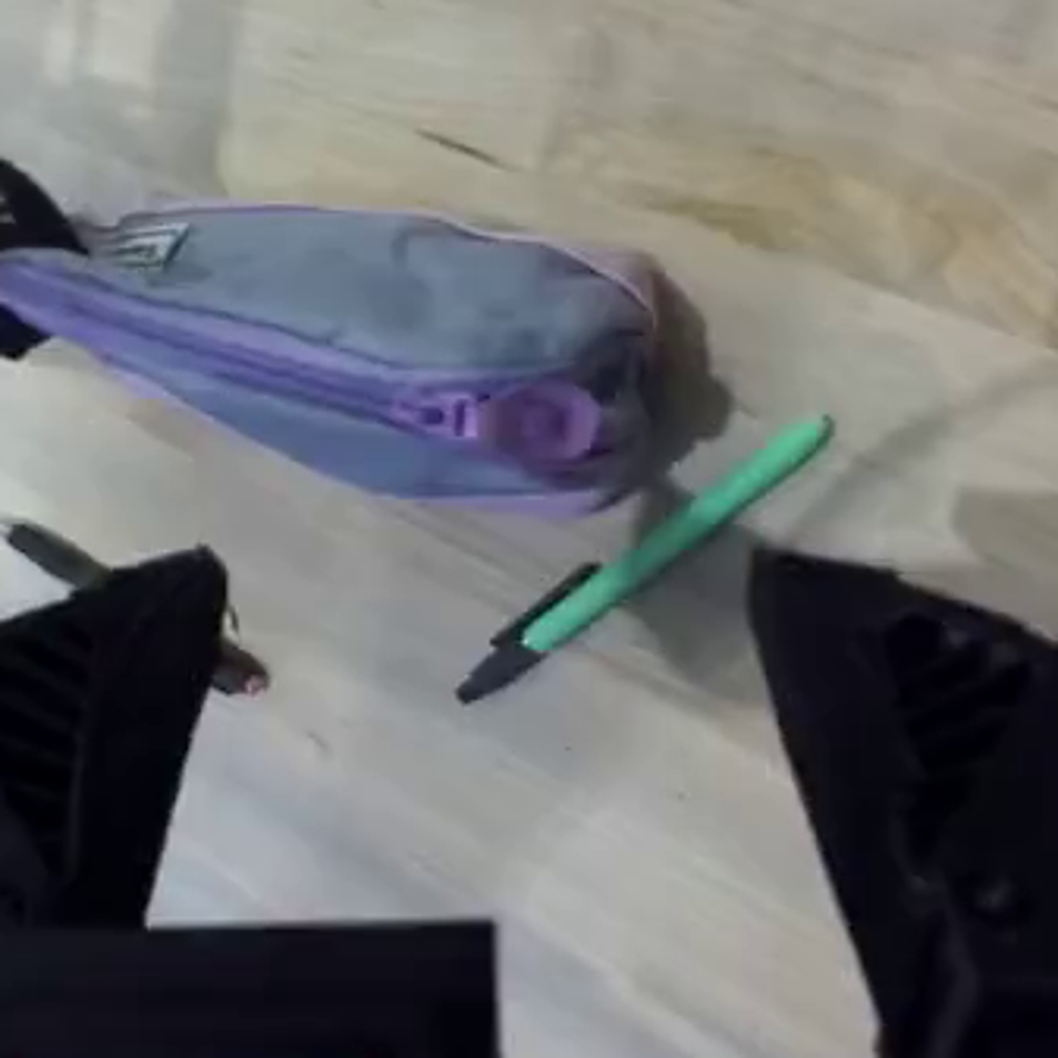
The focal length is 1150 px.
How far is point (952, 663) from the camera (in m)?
0.146
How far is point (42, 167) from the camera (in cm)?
45.3
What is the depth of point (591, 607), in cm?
35.2
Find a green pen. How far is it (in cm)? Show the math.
Position in the image: (607, 585)
Opposite edges: (458, 691), (830, 418)
Span in the image = sqrt((830 - 458)**2 + (691 - 418)**2) = 461 px
Actual span ~ 14.6 cm
Distance = focal length * actual span / span in the image = 1150 * 14.6 / 461 = 36.4 cm
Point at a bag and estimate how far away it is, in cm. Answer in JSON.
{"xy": [419, 350], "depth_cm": 28.1}
